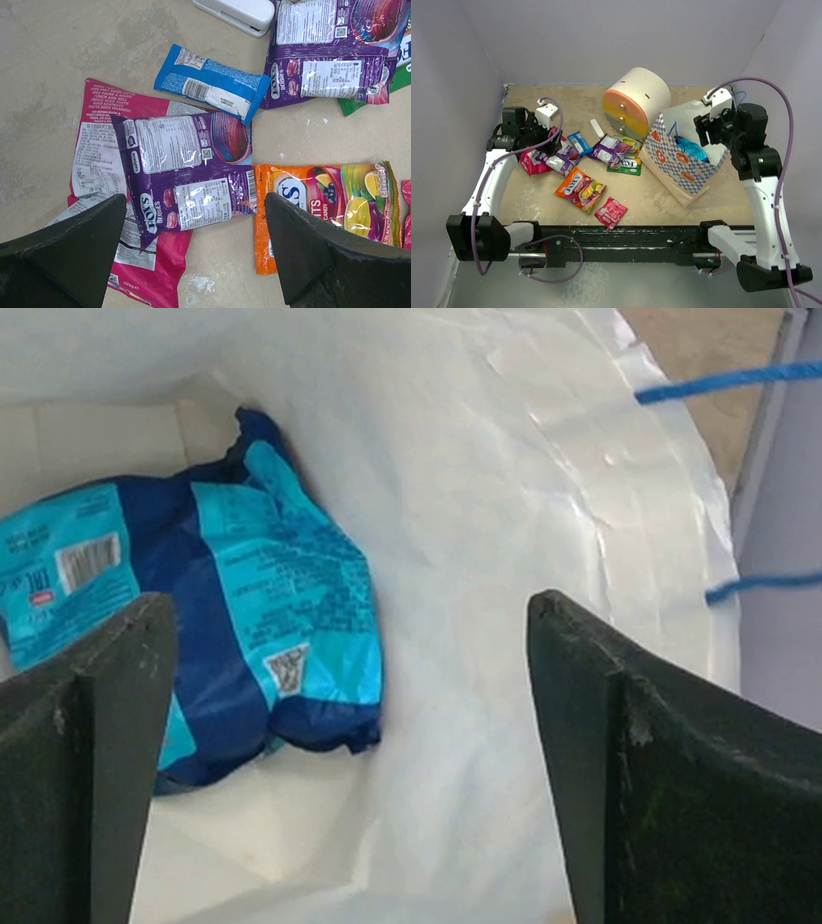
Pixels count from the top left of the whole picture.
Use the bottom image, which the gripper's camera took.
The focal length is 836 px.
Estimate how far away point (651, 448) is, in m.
0.295
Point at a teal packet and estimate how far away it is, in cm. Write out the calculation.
Pixel: (195, 614)
Endpoints: (134, 476), (236, 768)
Apparent size = sqrt((236 - 134)^2 + (768 - 476)^2) = 309 px
Actual size: about 14.9 cm
Distance = focal length * actual size / apparent size = 836 * 14.9 / 309 = 40.3 cm
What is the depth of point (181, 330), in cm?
35.2
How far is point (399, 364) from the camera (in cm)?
32.2
